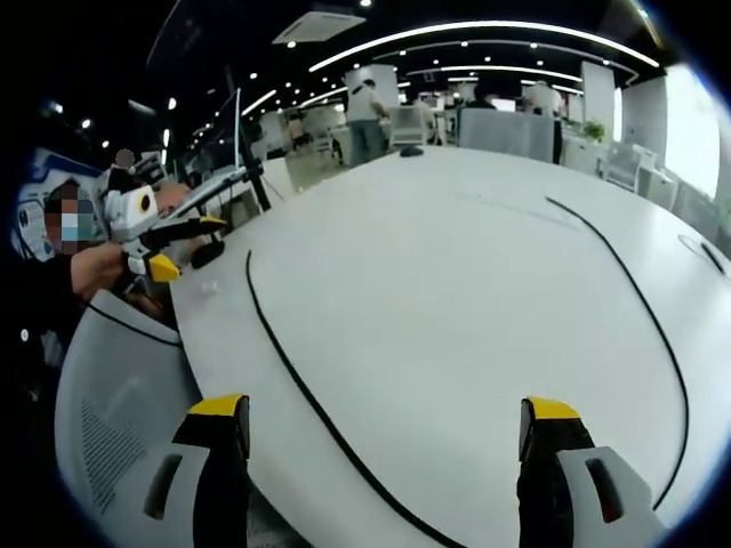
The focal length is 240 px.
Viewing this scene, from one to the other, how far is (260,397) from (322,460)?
0.300ft

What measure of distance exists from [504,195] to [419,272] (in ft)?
1.091

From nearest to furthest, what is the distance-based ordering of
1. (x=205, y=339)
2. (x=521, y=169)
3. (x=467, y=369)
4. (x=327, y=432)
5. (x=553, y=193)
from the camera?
(x=327, y=432) < (x=467, y=369) < (x=205, y=339) < (x=553, y=193) < (x=521, y=169)

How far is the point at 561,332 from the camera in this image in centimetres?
19.4

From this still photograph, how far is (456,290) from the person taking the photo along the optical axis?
27.0 cm

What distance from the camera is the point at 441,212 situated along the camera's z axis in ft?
1.403

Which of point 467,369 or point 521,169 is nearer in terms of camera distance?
point 467,369

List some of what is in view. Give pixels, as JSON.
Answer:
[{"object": "cable", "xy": [310, 400]}]

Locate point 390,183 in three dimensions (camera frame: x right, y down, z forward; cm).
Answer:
(4.1, -26.6, 60.9)

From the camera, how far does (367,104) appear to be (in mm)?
2578

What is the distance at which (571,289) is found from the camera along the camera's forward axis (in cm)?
23.2

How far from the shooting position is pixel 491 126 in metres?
0.845

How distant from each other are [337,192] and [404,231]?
314 millimetres

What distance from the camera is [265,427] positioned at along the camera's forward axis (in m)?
0.176

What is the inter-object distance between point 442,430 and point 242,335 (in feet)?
0.830

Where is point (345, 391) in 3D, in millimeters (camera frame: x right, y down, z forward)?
(-26, 97, 199)

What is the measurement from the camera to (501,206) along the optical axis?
42.1 cm

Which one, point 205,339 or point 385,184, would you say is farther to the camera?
point 385,184
